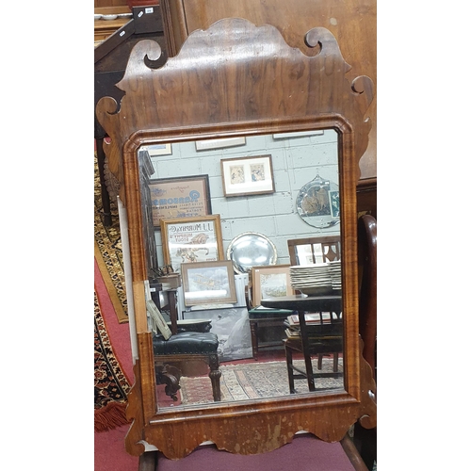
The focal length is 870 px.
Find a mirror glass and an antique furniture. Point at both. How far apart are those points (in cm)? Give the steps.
Mirror glass: pixel (234, 229), depth ≈ 187.0 cm
Antique furniture: pixel (224, 108), depth ≈ 181.5 cm
Gap across the image ≈ 25.3 cm
Depth gap = 187.0 − 181.5 = 5.5 cm
Straight-line distance = √(gap across the image² + depth gap²) = √(25.3² + 5.5²) = 25.9 cm
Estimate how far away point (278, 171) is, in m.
1.861
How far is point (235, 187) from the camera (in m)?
1.860
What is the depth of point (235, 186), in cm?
185.8
